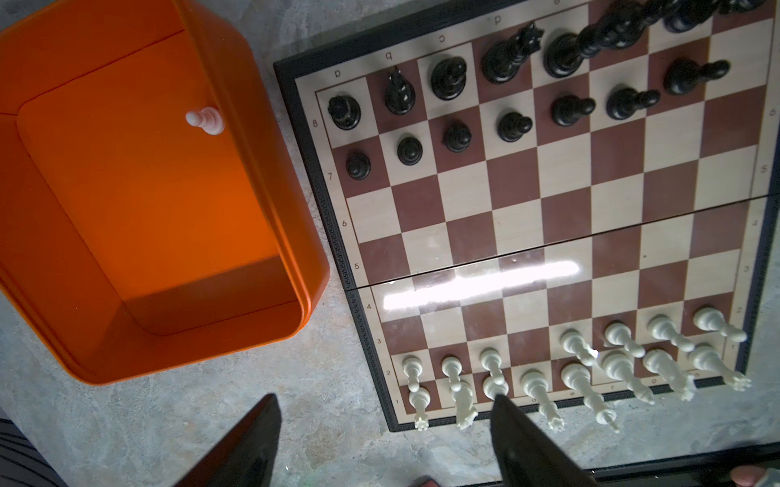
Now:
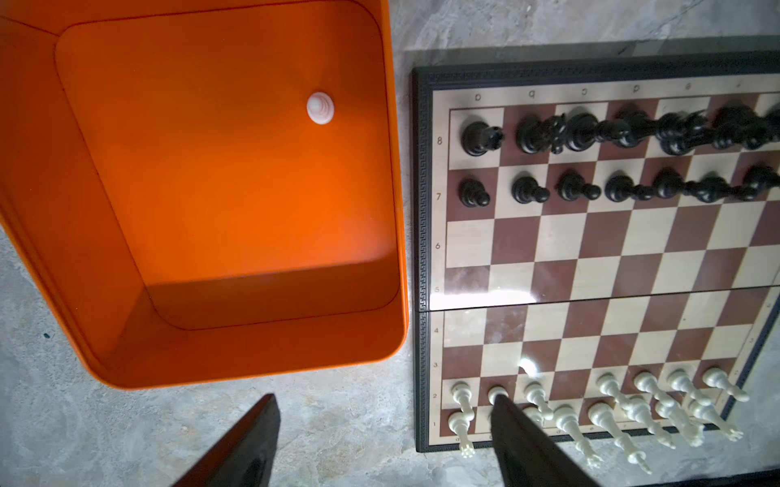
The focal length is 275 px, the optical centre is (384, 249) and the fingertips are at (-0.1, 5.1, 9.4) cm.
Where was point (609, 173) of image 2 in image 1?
[497, 114]
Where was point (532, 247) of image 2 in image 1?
[439, 207]
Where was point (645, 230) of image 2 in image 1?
[560, 165]
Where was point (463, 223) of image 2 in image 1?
[361, 197]
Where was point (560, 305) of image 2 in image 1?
[489, 263]
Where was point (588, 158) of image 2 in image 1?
[469, 104]
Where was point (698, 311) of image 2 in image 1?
[659, 244]
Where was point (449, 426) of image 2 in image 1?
[410, 402]
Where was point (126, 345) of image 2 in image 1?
[106, 350]
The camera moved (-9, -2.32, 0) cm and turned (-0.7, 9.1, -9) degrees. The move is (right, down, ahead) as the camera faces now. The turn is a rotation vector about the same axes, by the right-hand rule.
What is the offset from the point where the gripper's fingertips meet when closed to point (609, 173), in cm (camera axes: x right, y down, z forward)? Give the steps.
Match in image 1: (497, 114)
Lens distortion: small
Without the rotation = (497, 114) rotated by (0.7, -9.1, 9) degrees = (468, 133)
Disparity in x = 468 - 609 = -141 px
Pixels from centre = 468 - 384 = 84 px
Depth = (focal length × move right - pixels from centre × move ahead) / disparity = (275 × (-9) - 84 × 0) / (-141) = (-2475 - 0) / (-141) = -2475 / (-141) = 17.6 cm
Right of the camera ≈ 14.5 cm
Down from the camera ≈ -4.6 cm
Offset = (right, down, depth) - fingertips = (14.5, -4.6, 17.6) - (-0.1, 5.1, 9.4) = (14.6, -9.7, 8.2) cm
Between the fingers? no
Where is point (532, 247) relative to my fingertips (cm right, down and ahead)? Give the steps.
Match in image 1: (439, 207)
Lens distortion: small
Without the rotation = (439, 207) rotated by (0.7, -9.1, 9) degrees = (401, 210)
Disparity in x = 401 - 532 = -131 px
Pixels from centre = 401 - 384 = 17 px
Depth = (focal length × move right - pixels from centre × move ahead) / disparity = (275 × (-9) - 17 × 0) / (-131) = (-2475 - 0) / (-131) = -2475 / (-131) = 18.9 cm
Right of the camera = (x - centre x) × depth / focal length = (532 - 384) × 18.9 / 275 = 10.2 cm
Down from the camera = (y - centre y) × depth / focal length = (247 - 249) × 18.9 / 275 = -0.1 cm
Offset = (right, down, depth) - fingertips = (10.2, -0.1, 18.9) - (-0.1, 5.1, 9.4) = (10.3, -5.2, 9.5) cm
Between the fingers? no
